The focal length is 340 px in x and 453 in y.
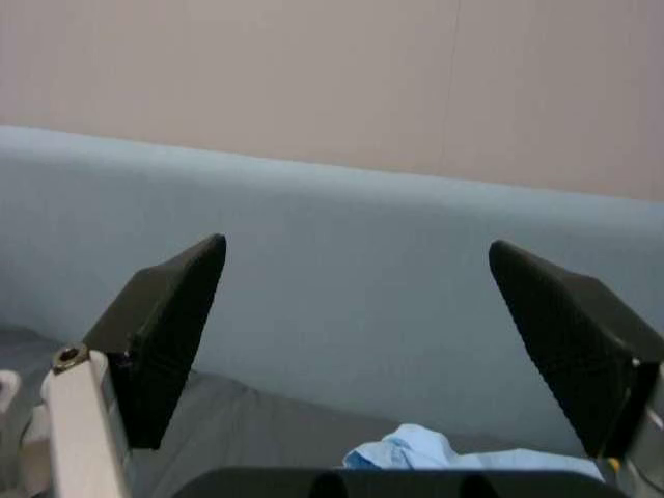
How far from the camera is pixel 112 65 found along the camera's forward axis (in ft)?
2.473

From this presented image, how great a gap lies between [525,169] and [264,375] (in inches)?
26.20

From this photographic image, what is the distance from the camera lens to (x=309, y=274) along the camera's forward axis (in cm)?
70.5

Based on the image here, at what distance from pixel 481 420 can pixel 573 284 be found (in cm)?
71.9

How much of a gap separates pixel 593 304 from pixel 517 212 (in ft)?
1.961

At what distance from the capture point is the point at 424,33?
0.673 m

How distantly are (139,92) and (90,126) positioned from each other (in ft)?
0.474

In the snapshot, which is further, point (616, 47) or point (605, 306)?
point (616, 47)

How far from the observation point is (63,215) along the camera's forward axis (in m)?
0.750

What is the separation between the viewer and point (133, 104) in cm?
77.2

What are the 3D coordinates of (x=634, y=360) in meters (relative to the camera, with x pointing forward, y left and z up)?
(0.073, -0.067, -0.018)

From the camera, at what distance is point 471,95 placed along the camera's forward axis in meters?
0.696

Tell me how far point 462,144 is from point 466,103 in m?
0.064

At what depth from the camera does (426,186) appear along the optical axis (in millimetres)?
637

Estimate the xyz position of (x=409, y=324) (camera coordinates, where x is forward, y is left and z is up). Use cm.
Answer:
(68.9, -16.5, -11.3)

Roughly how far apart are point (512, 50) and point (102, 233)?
91.8 centimetres

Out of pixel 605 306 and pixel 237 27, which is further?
pixel 237 27

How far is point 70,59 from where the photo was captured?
2.496ft

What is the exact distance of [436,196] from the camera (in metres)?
0.631

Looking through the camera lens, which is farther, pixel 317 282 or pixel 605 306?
pixel 317 282

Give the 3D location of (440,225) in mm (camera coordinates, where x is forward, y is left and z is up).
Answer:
(638, -212, 36)
